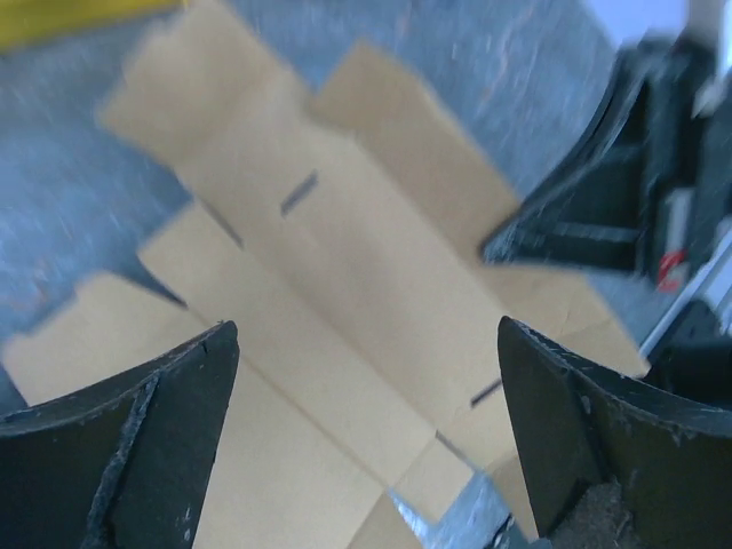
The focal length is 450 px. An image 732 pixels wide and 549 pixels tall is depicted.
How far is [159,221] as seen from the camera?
28.4 centimetres

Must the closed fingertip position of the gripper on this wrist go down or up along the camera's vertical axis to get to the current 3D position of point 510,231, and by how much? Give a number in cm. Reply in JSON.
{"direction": "up", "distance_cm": 4.3}

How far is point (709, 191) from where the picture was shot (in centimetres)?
17.6

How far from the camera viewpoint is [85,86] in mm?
288

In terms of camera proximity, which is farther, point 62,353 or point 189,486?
point 62,353

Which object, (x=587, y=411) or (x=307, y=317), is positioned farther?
(x=307, y=317)

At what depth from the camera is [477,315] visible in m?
0.283

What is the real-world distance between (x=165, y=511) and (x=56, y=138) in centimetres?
26.9

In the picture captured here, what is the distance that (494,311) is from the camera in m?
0.281

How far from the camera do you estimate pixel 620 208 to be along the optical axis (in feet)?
0.684

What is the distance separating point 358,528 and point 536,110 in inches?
15.92

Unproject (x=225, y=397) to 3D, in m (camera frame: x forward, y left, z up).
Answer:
(0.137, 0.045, -0.037)

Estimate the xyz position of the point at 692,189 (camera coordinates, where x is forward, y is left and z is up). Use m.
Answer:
(0.179, -0.129, 0.035)

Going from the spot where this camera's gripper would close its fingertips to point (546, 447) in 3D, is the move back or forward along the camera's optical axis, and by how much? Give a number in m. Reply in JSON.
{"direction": "back", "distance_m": 0.041}

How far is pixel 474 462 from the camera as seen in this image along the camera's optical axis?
1.041 ft

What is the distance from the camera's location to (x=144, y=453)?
0.287 feet

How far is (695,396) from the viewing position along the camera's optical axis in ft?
1.207

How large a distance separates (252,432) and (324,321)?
0.261 ft

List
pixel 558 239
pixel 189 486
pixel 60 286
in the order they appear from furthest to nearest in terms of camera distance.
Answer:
pixel 60 286, pixel 558 239, pixel 189 486

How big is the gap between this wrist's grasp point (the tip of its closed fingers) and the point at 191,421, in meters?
0.060

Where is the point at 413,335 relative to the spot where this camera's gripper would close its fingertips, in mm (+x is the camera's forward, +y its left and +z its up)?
(141, -28, -19)

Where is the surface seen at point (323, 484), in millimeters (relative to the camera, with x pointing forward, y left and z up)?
(277, 31, -130)

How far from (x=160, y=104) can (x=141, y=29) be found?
0.122 meters

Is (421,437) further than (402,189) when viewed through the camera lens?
Yes

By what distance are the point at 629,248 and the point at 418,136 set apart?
0.393 ft

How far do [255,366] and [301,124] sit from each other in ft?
0.485

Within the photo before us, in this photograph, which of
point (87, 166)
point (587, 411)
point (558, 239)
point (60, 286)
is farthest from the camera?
point (87, 166)
